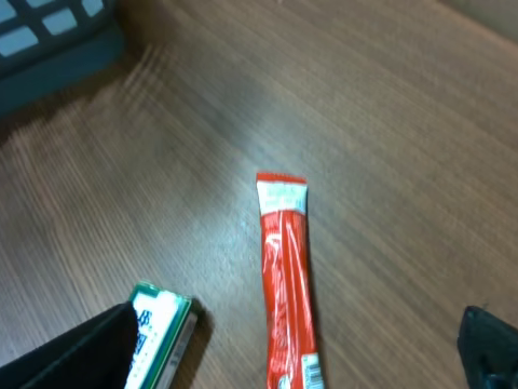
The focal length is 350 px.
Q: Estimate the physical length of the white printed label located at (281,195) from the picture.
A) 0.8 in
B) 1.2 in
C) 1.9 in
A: B
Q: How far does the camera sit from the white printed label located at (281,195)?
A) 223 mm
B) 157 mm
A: A
